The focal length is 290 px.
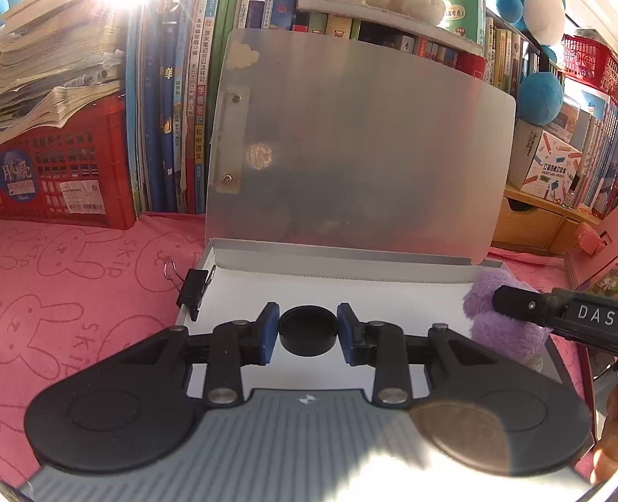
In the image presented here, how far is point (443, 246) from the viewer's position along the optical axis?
30.2 centimetres

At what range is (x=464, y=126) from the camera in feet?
0.836

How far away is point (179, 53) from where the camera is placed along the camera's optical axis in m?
0.199

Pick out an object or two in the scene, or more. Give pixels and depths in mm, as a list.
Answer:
- round black cap [308,328]: 136 mm
- red crate [66,174]: 229 mm
- open white box [247,286]: 235 mm
- toy [498,328]: 157 mm
- black binder clip [193,288]: 185 mm

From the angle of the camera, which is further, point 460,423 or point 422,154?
point 422,154

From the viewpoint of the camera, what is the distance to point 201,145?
262mm

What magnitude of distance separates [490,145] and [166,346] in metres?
0.337

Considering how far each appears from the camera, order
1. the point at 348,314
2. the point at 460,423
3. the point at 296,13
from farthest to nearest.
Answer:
the point at 296,13 > the point at 348,314 > the point at 460,423

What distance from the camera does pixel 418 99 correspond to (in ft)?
0.812

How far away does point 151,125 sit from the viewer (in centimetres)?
23.7

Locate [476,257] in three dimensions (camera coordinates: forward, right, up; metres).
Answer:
(0.264, 0.175, -0.016)

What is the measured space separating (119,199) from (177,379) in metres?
0.261

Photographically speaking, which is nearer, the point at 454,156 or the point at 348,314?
the point at 348,314

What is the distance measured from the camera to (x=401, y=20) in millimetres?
217

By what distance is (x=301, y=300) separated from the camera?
0.233m

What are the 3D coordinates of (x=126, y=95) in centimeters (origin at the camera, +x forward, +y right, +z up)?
(20.4, -16.9, 13.6)

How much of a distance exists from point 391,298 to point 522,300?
0.123 metres

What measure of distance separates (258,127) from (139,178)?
0.140 metres
